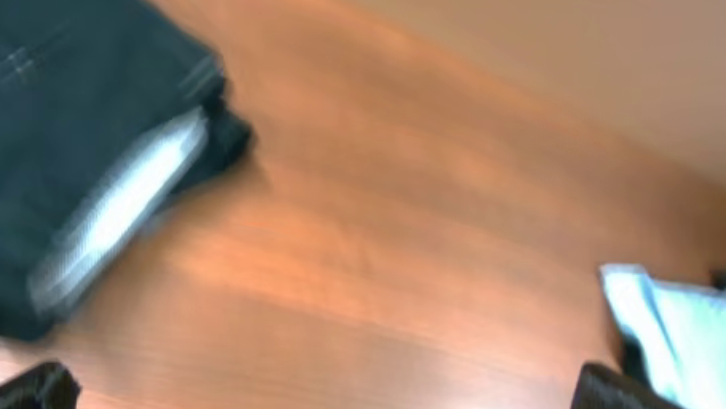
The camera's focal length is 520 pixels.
To line the gripper up with the dark cloth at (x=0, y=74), it needs to move 21.8 centimeters to the left.
Projected onto the approach axis, the distance from the fingertips to the dark cloth comes to 27.5 centimeters.
